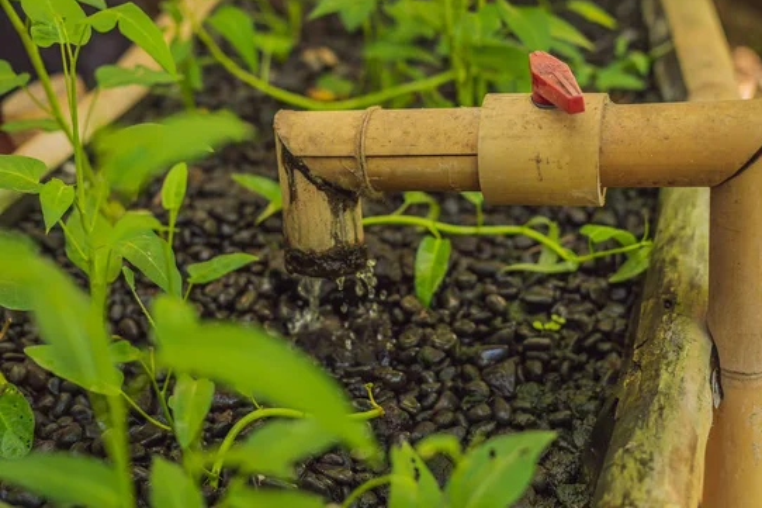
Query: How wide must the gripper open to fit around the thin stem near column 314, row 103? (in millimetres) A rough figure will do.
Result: 9
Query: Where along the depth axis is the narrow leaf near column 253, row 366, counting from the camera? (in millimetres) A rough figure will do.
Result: 796
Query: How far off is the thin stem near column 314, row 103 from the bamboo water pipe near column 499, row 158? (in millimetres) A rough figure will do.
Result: 483
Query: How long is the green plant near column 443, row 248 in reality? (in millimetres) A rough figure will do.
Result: 387
